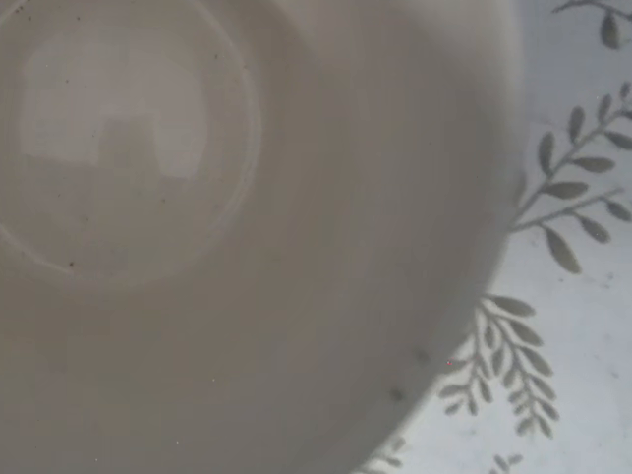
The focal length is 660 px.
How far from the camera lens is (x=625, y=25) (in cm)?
16.4

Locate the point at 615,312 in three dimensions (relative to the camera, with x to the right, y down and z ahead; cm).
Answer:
(5.8, 1.2, 17.2)

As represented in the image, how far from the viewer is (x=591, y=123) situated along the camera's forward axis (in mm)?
166

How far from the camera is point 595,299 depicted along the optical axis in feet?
0.56

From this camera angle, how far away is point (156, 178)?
5.15 inches

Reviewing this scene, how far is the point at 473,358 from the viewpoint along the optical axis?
167mm

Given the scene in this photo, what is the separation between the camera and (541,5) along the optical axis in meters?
0.16

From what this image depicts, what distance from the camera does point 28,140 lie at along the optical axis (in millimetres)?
124

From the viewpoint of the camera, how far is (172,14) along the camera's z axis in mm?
126

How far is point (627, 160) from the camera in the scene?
0.17 meters
